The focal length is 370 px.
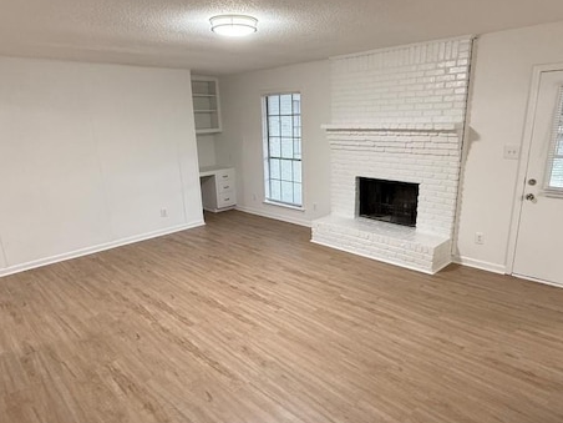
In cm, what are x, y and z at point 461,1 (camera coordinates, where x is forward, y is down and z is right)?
(250, -141, 122)

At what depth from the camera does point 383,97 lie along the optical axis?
4.37m

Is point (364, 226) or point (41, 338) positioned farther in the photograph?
point (364, 226)

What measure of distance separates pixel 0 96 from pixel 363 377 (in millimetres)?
4484

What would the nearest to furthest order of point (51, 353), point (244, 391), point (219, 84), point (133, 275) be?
point (244, 391) < point (51, 353) < point (133, 275) < point (219, 84)

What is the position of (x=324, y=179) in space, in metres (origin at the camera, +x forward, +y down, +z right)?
(5.29, -0.46, 0.62)

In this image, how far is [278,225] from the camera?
586 cm

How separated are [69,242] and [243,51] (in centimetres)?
316

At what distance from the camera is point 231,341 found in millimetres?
2792

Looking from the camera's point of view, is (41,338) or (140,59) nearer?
(41,338)

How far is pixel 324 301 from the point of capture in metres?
3.34

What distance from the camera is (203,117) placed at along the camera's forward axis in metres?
6.78

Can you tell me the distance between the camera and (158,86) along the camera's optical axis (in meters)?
5.14

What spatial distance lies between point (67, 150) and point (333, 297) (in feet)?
11.8

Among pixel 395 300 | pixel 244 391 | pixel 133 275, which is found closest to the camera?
pixel 244 391

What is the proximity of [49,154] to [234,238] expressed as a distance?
8.10 feet

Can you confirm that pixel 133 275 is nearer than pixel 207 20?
No

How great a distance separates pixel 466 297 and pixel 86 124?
4682 mm

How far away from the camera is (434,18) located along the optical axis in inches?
114

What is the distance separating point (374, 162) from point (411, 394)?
2962 mm

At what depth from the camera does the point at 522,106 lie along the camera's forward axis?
339 cm

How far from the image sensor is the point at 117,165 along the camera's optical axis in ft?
16.2

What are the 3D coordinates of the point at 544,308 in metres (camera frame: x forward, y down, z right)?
(3.07, 0.84, 2.26)
